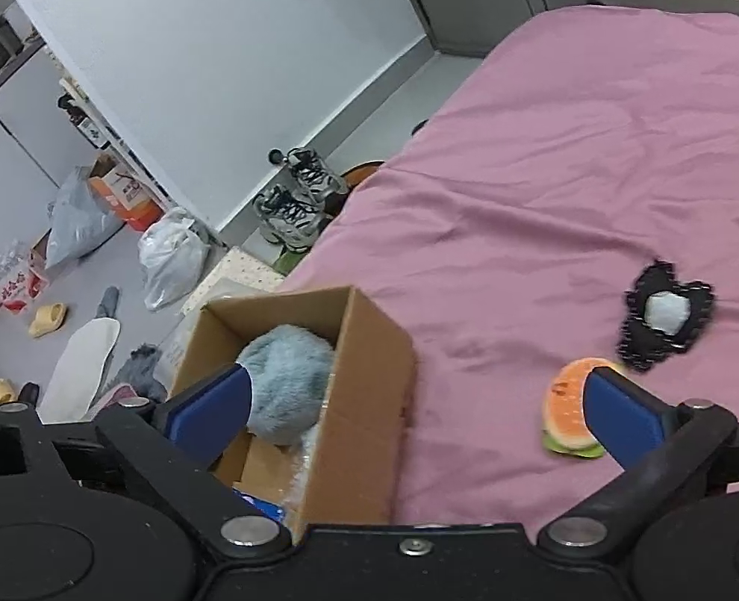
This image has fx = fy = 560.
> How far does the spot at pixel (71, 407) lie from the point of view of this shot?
1.45 metres
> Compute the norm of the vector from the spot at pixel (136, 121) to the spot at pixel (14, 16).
1.49 metres
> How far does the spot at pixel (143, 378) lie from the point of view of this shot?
1.35 metres
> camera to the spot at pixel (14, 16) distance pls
1.92 metres
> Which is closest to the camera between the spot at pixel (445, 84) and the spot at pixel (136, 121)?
The spot at pixel (136, 121)
